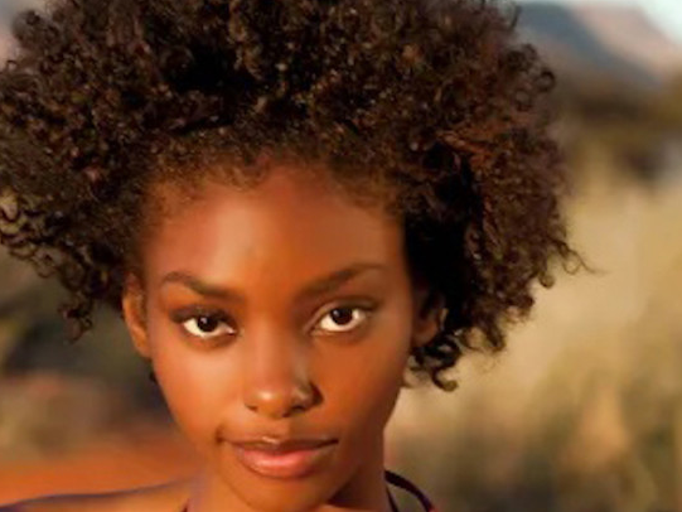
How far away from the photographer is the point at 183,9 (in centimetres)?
224

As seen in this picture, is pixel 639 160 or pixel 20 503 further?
pixel 639 160

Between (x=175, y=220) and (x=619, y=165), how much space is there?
61.2 feet

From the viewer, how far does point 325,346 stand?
2.13m

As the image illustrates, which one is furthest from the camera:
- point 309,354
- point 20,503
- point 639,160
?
point 639,160

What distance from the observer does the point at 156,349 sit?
7.28ft

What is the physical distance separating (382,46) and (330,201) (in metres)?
0.19

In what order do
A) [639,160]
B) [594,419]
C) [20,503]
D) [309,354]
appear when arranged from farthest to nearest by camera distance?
[639,160] > [594,419] > [20,503] > [309,354]

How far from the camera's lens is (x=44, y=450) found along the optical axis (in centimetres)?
892

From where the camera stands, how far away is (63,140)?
237cm

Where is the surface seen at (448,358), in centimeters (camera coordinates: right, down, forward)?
(12, 12, 257)

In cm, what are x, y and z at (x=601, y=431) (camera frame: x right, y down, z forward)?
(90, 61, 781)

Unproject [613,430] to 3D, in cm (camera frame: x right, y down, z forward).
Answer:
(94, 61, 781)

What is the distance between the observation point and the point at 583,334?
8.32m

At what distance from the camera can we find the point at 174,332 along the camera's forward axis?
218cm

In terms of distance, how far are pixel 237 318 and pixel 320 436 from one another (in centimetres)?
14

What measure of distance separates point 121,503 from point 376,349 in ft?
1.57

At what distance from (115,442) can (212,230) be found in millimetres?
7229

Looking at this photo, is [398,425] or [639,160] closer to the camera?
[398,425]

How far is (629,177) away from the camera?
61.7 feet

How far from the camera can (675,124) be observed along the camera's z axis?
24.1 metres

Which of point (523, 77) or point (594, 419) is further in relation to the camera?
point (594, 419)

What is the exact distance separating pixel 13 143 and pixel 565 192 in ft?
2.09
